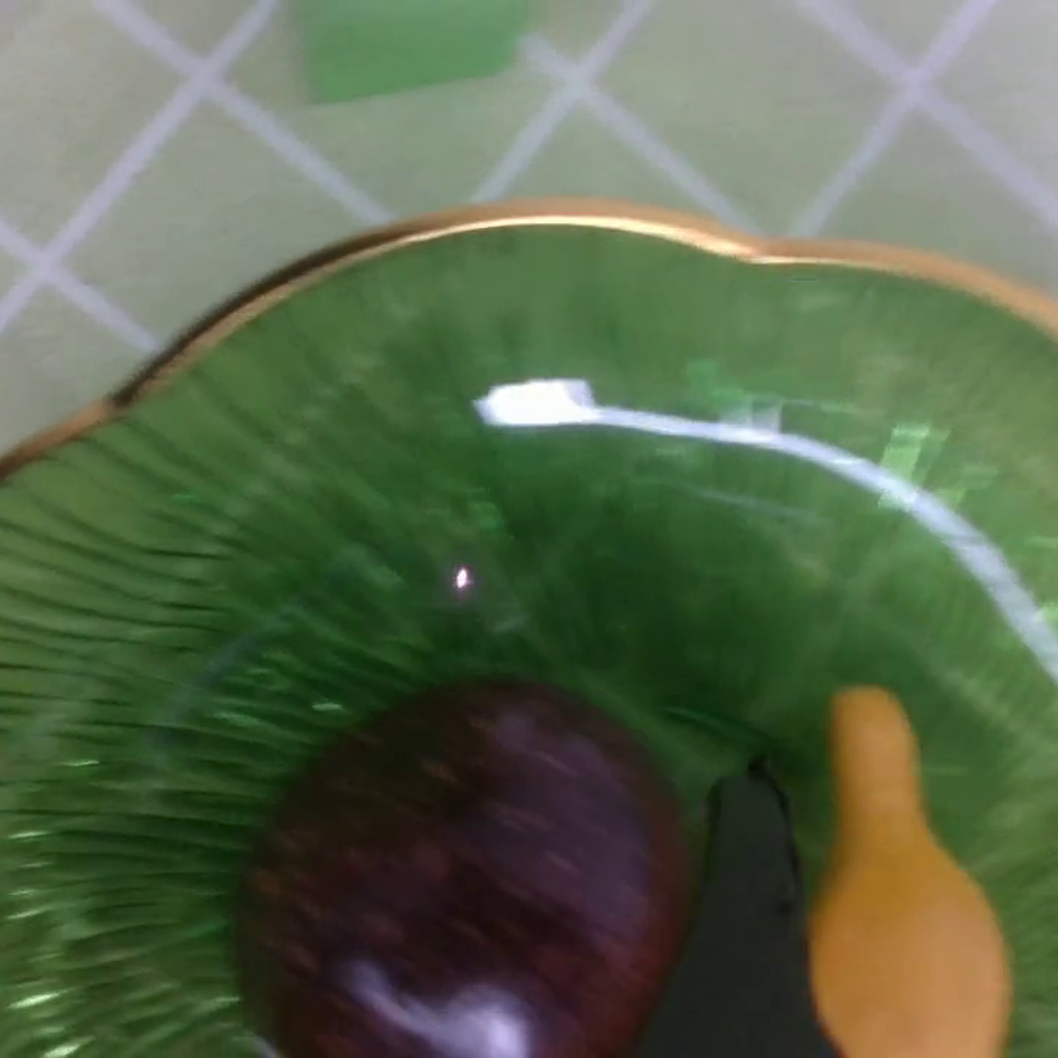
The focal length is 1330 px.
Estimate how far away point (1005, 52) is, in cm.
25.1
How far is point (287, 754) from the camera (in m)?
0.213
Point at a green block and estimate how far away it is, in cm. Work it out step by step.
Pixel: (388, 46)
Opposite edges: (304, 51), (513, 51)
Span in pixels = 513 − 304 = 209 px
Physical span ≈ 3.5 cm
Depth = focal length × physical span ÷ span in pixels = 1330 × 3.5 ÷ 209 = 22.3 cm
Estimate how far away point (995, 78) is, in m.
0.250
